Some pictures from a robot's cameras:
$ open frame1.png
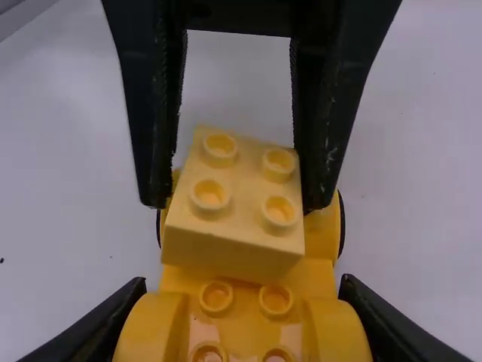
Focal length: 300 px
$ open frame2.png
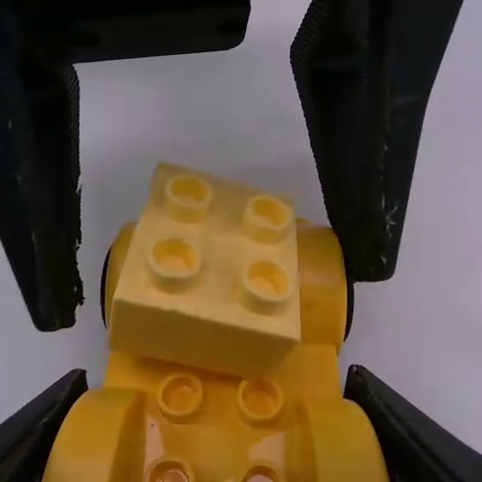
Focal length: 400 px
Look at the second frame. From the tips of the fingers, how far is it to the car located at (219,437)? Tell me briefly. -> About 2.2 cm from the car located at (219,437).
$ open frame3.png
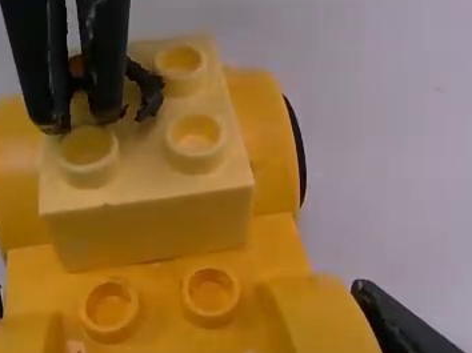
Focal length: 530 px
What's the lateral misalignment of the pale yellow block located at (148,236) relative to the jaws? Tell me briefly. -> Approximately 0.5 cm left.
